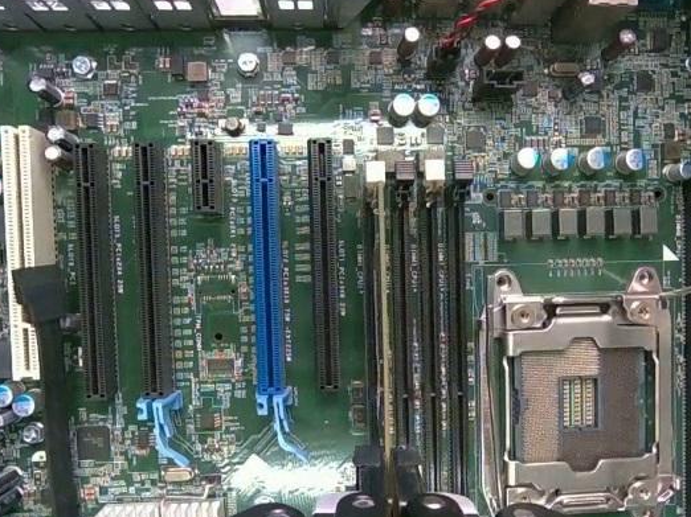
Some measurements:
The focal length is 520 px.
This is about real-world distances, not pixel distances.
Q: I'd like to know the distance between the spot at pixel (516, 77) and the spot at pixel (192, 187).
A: Around 12.2 centimeters, point to point.
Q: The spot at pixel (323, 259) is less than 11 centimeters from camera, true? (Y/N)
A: N
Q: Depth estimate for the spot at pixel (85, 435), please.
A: Roughly 18.9 centimeters.
